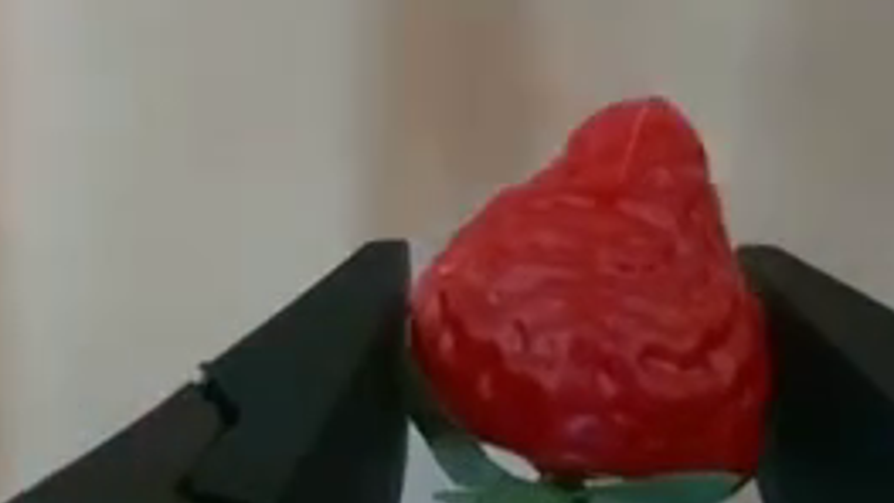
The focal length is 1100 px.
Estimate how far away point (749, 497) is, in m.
0.153
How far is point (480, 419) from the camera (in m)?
0.087
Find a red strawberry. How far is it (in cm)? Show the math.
Pixel: (589, 341)
Opposite edges: (428, 379), (739, 269)
Span in the image = √((739 - 428)² + (379 - 269)²) = 330 px
True span ≈ 2.7 cm
Depth = focal length × true span / span in the image = 1100 × 2.7 / 330 = 9.0 cm
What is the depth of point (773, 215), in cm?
14.1
